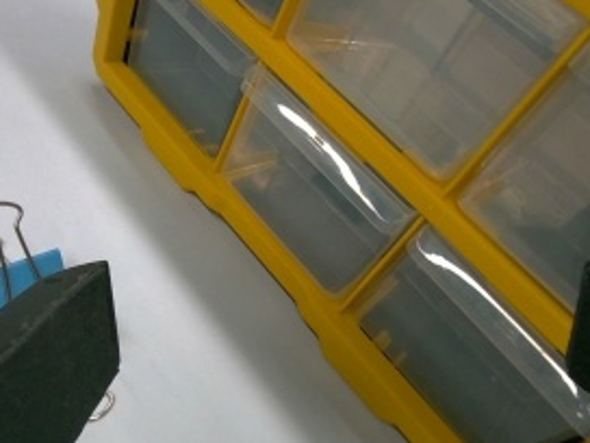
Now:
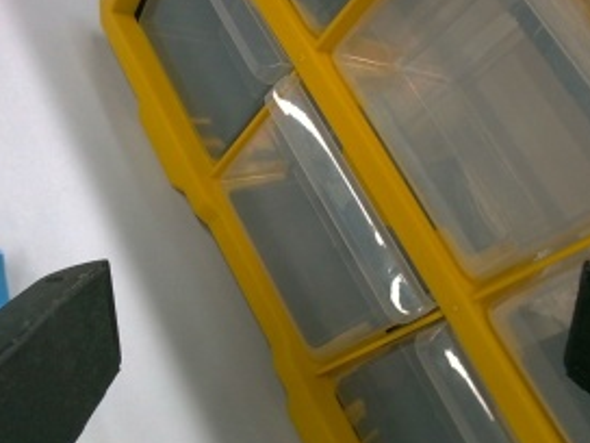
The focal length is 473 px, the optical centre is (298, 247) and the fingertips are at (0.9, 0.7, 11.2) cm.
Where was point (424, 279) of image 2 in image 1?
[402, 194]
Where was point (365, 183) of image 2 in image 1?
[339, 134]
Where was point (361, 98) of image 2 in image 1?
[319, 68]
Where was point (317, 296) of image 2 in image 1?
[325, 246]
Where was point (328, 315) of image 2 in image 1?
[338, 264]
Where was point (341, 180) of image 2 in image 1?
[320, 137]
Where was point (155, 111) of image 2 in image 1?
[156, 132]
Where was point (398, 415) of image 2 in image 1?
[417, 335]
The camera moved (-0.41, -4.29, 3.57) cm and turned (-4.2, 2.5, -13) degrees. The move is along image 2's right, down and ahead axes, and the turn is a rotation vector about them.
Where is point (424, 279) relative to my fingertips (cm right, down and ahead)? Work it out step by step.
In image 1: (402, 194)
Lens distortion: small
Without the rotation = (402, 194) rotated by (4.2, -2.5, 13) degrees = (395, 182)
Parallax in y = 182 − 279 = -97 px
Pixels from centre = 182 − 247 = -65 px
Depth = (focal length × move down − pixels from centre × move ahead) / parallax = (473 × (-4.29) − (-65) × 3.57) / (-97) = (-2029.17 − (-232.05)) / (-97) = -1797.12 / (-97) = 18.5 cm
Right of the camera = (x − centre x) × depth / focal length = (424 − 298) × 18.5 / 473 = 4.9 cm
Down from the camera = (y − centre y) × depth / focal length = (279 − 247) × 18.5 / 473 = 1.3 cm
Offset = (right, down, depth) − fingertips = (4.9, 1.3, 18.5) − (0.9, 0.7, 11.2) = (4.0, 0.6, 7.3) cm
Would closing now pinch that exact spot? no
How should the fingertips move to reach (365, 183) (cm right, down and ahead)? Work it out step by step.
In image 1: (339, 134)
Lens distortion: small
Without the rotation = (339, 134) rotated by (4.2, -2.5, 13) degrees = (348, 108)
Parallax in y = 108 − 183 = -75 px
Pixels from centre = 108 − 247 = -139 px
Depth = (focal length × move down − pixels from centre × move ahead) / parallax = (473 × (-4.29) − (-139) × 3.57) / (-75) = (-2029.17 − (-496.23)) / (-75) = -1532.94 / (-75) = 20.4 cm
Right of the camera = (x − centre x) × depth / focal length = (365 − 298) × 20.4 / 473 = 2.9 cm
Down from the camera = (y − centre y) × depth / focal length = (183 − 247) × 20.4 / 473 = -2.8 cm
Offset = (right, down, depth) − fingertips = (2.9, -2.8, 20.4) − (0.9, 0.7, 11.2) = (2.0, -3.5, 9.2) cm
Would closing now pinch that exact spot? no
